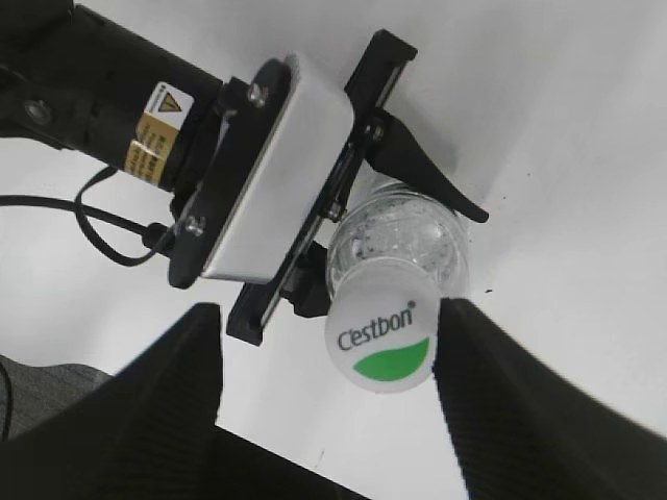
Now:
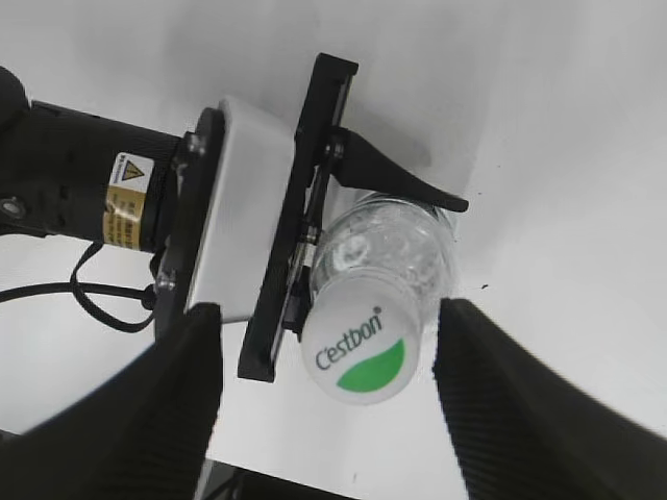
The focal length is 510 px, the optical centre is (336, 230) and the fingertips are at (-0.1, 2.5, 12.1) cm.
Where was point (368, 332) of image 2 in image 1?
[397, 323]
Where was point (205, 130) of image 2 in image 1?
[269, 82]
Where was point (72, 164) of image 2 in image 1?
[110, 82]
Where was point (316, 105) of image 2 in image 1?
[364, 82]
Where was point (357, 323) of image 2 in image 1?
[388, 313]
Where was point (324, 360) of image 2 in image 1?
[346, 342]
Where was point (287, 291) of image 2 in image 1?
[292, 261]
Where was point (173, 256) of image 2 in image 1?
[203, 203]
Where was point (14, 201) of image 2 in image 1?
[40, 105]
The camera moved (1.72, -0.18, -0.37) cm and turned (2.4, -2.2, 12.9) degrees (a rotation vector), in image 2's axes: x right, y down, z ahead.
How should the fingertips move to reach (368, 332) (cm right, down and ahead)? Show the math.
In image 1: (397, 323)
Lens distortion: small
Without the rotation = (397, 323) rotated by (-2.4, 2.2, -12.9) degrees = (439, 327)
Parallax in x = 439 - 368 = 71 px
Pixels from centre = 439 - 336 = 103 px
Depth = (focal length × move right - pixels from centre × move ahead) / parallax = (510 × 1.72 - 103 × (-0.37)) / 71 = (877.2 - (-38.11)) / 71 = 915.31 / 71 = 12.9 cm
Right of the camera = (x - centre x) × depth / focal length = (368 - 336) × 12.9 / 510 = 0.8 cm
Down from the camera = (y - centre y) × depth / focal length = (332 - 230) × 12.9 / 510 = 2.6 cm
From the fingertips = (right, down, depth) - fingertips = (0.8, 2.6, 12.9) - (-0.1, 2.5, 12.1) = (0.9, 0.1, 0.8) cm
Between the fingers? maybe
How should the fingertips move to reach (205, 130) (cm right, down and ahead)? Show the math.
In image 1: (269, 82)
Lens distortion: small
Without the rotation = (269, 82) rotated by (-2.4, 2.2, -12.9) degrees = (261, 122)
Parallax in x = 261 - 205 = 56 px
Pixels from centre = 261 - 336 = -75 px
Depth = (focal length × move right - pixels from centre × move ahead) / parallax = (510 × 1.72 - (-75) × (-0.37)) / 56 = (877.2 - 27.75) / 56 = 849.45 / 56 = 15.2 cm
Right of the camera = (x - centre x) × depth / focal length = (205 - 336) × 15.2 / 510 = -3.9 cm
Down from the camera = (y - centre y) × depth / focal length = (130 - 230) × 15.2 / 510 = -3.0 cm
From the fingertips = (right, down, depth) - fingertips = (-3.9, -3.0, 15.2) - (-0.1, 2.5, 12.1) = (-3.8, -5.5, 3.1) cm
Between the fingers? no
